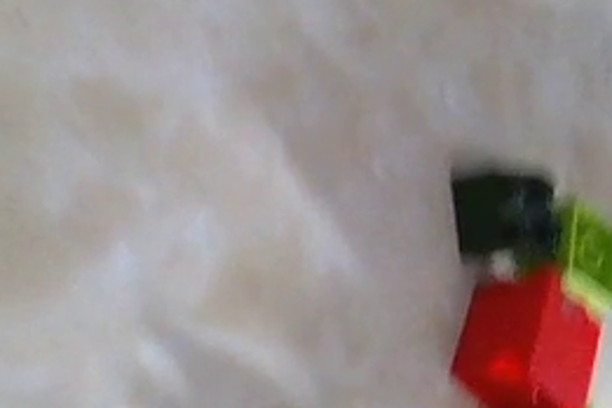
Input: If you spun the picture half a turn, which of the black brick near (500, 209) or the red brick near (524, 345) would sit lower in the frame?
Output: the black brick
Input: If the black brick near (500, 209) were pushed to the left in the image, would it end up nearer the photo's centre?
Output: yes
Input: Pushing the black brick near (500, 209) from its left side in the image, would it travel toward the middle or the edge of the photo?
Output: the edge
